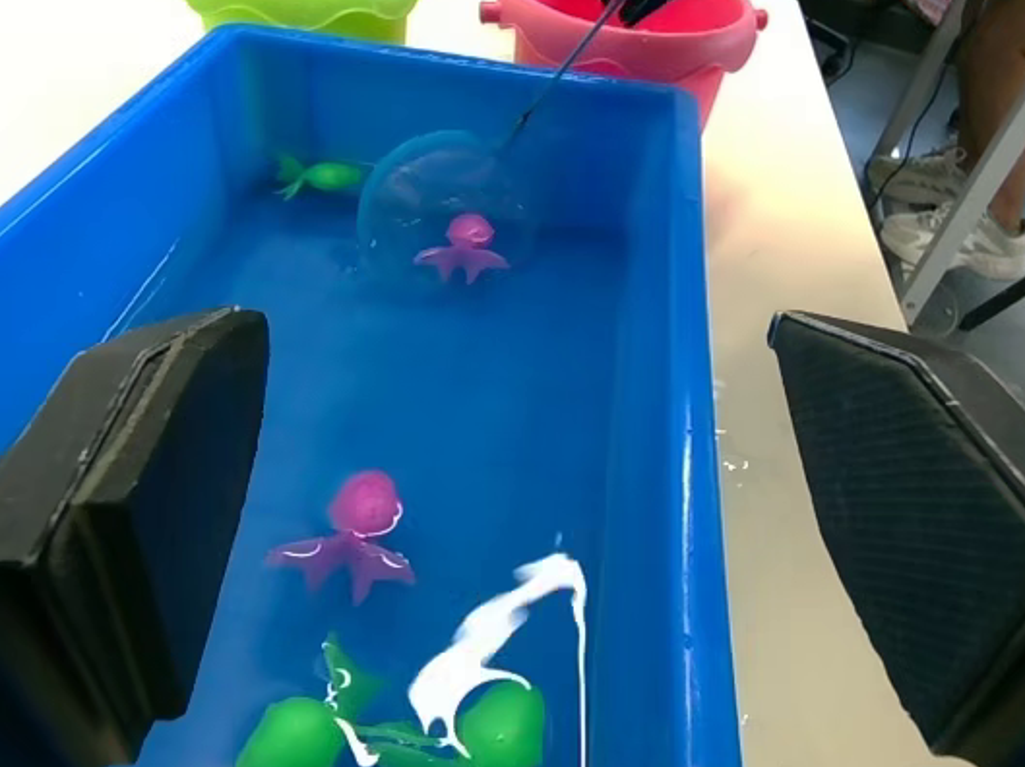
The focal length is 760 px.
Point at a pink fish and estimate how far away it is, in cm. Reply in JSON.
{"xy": [469, 233], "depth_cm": 29.0}
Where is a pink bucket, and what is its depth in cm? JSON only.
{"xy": [698, 39], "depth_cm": 29.4}
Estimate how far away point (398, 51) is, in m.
0.291
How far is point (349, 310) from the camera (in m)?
0.273
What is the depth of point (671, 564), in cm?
14.1
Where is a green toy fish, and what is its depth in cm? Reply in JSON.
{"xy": [328, 175], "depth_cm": 31.8}
